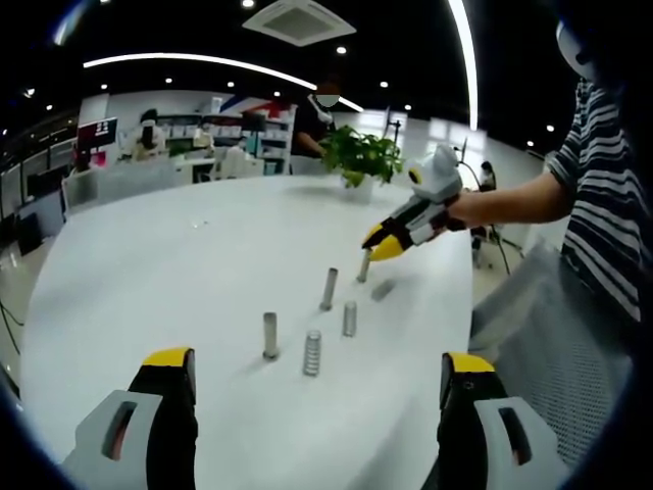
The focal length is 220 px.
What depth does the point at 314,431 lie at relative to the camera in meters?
0.132

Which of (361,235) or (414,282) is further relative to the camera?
(361,235)

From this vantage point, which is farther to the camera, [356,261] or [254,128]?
[254,128]

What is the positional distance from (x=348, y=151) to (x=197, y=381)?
0.901m

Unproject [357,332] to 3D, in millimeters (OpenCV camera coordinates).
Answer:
(40, 96, 246)

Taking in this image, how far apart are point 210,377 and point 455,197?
375 millimetres

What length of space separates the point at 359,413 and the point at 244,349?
131 mm

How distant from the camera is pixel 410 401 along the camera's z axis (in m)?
0.162

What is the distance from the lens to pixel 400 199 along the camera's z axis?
3.844 ft

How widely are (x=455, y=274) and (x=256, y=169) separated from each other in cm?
306.9

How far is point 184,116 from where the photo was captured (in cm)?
303.7

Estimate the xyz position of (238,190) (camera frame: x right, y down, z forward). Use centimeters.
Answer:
(-36.6, -26.6, 84.5)

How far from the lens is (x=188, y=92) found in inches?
112.49

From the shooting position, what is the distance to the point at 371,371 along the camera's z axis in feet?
0.644

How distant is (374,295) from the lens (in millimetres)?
318

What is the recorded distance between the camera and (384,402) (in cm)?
16.2

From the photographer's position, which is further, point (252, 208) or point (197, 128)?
point (197, 128)
